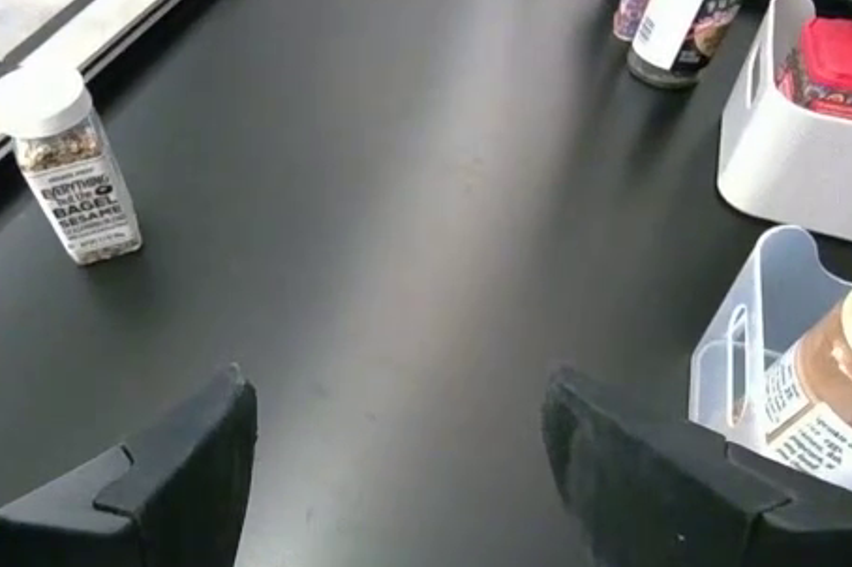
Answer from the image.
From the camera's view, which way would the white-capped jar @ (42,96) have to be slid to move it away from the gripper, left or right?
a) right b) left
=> b) left
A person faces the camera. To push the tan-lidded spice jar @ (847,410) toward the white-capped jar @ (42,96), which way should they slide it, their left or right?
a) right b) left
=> a) right
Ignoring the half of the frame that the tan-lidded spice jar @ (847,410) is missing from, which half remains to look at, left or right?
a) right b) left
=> a) right
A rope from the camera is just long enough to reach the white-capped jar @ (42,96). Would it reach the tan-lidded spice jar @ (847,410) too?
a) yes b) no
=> a) yes
